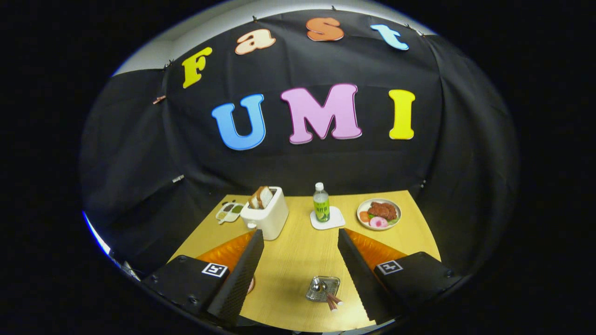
- Depth of the white toaster near [267, 217] from the viewer (centimetres)?
= 53.1
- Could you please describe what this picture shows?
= A fisheye view shows a gripper's two dark jaws over a light wooden table with several items on it, in front of a black curtain with colourful letters.
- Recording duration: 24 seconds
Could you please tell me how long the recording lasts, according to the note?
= 24 seconds
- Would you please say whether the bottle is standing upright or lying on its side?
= Standing upright
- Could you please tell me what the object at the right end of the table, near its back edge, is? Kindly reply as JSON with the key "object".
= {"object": "plate of food"}
